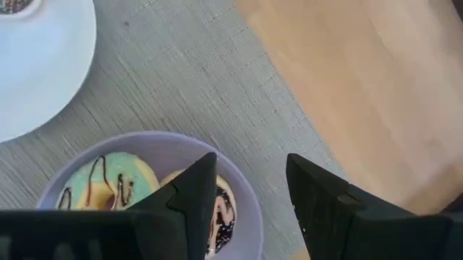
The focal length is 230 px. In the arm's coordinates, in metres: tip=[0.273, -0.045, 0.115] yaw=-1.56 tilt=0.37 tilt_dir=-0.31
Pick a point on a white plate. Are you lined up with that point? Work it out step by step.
White plate: at (47, 38)
Where the gripper would land: (228, 148)
Offset right in the image ≈ -0.159 m
Offset up in the image ≈ 0.097 m
Image right, in the arm's axes = (cos(yaw), sin(yaw)) = (cos(-1.56), sin(-1.56)) = (0.011, -1.000)
Image up, in the arm's axes = (-sin(yaw), cos(yaw)) = (1.000, 0.011)
Move = offset right * image right + offset up * image up = -0.159 * (0.011, -1.000) + 0.097 * (1.000, 0.011) = (0.095, 0.160) m
Target = tip + move = (0.273, -0.045) + (0.095, 0.160) = (0.368, 0.115) m
Distance to move = sqrt(0.095^2 + 0.160^2) = 0.186 m
Lined up (within 0.02 m)? 0.186 >= 0.02, so no
